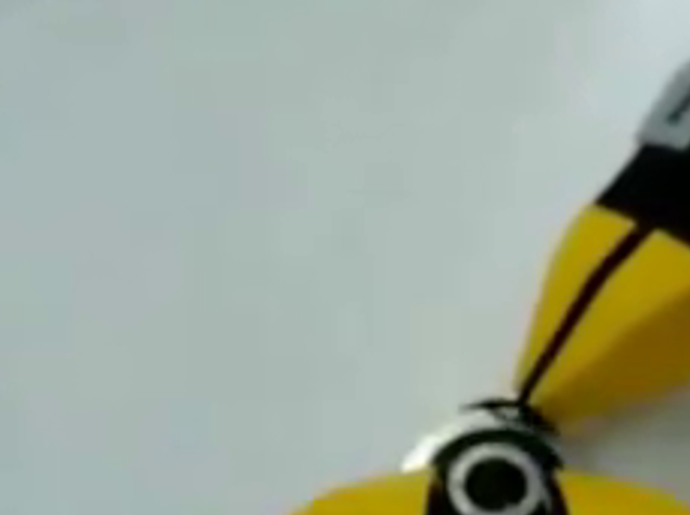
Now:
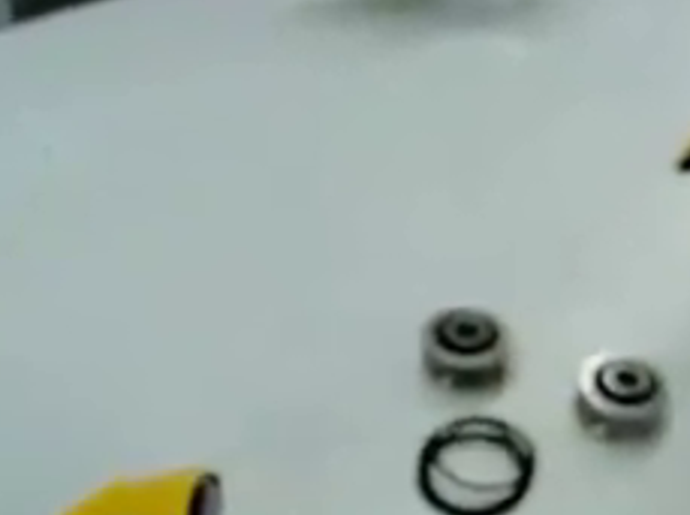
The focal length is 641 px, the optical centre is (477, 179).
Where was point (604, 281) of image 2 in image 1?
hidden
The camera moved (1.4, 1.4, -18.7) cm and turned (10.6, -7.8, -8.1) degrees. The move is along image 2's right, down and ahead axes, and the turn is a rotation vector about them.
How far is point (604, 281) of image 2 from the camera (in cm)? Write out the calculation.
Same point in image 1: hidden, so can't triangulate
Depth by eye ≈ 36.8 cm
